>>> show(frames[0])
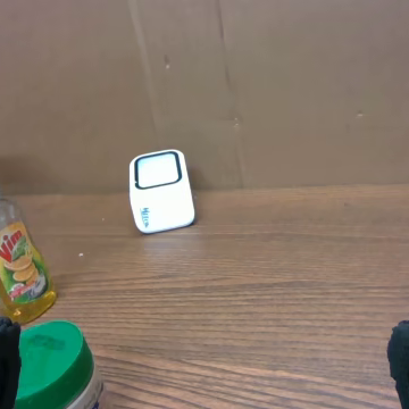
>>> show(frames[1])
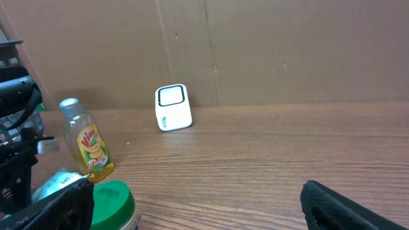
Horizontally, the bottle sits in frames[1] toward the left.
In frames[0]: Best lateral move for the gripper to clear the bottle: right.
